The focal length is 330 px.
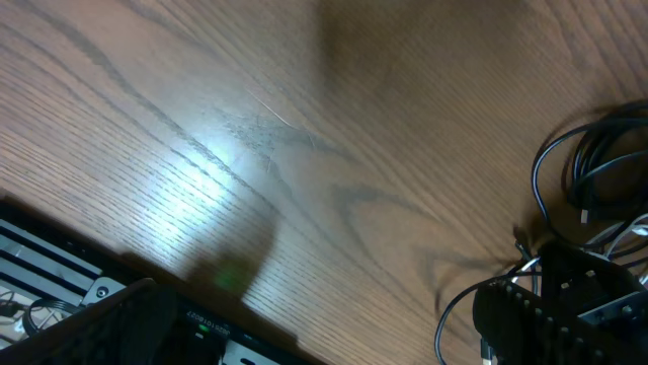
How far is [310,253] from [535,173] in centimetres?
22.9

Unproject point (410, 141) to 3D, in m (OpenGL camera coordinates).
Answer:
(0.075, 0.037, -0.293)

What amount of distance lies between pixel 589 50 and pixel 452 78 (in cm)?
12.5

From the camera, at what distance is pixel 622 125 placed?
30.3cm

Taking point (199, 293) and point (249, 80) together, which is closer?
point (249, 80)

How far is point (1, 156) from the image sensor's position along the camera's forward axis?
266 mm

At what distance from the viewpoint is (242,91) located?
26.8 cm

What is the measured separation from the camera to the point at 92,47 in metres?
0.248

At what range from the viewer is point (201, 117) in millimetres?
271

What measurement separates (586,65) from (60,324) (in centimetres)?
38.3

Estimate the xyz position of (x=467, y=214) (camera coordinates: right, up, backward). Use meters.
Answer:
(0.137, -0.030, -0.320)

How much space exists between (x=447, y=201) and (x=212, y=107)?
0.228 meters

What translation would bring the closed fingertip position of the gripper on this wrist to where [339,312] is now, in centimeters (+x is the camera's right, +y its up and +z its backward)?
(1.4, -10.1, -24.6)

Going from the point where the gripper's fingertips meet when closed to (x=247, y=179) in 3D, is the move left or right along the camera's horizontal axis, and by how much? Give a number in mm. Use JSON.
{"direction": "left", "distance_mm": 69}

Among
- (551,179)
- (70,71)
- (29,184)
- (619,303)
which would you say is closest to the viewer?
(619,303)

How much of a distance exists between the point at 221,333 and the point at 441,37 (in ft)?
1.069

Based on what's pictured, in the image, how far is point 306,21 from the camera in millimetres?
256

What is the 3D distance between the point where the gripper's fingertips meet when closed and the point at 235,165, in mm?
212

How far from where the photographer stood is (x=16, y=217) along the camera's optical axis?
0.893ft

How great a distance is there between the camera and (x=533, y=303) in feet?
0.242

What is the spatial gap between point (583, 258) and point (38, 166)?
1.521ft

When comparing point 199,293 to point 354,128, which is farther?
point 199,293

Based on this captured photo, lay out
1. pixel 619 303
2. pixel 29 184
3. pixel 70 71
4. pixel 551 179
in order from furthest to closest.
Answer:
pixel 551 179
pixel 29 184
pixel 70 71
pixel 619 303

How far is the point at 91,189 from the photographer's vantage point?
280mm

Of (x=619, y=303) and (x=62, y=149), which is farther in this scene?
(x=62, y=149)

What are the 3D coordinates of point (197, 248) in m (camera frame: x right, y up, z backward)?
(-0.120, -0.061, -0.306)

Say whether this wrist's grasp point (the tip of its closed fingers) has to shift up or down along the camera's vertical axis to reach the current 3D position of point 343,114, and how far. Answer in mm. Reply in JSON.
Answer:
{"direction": "up", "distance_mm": 93}
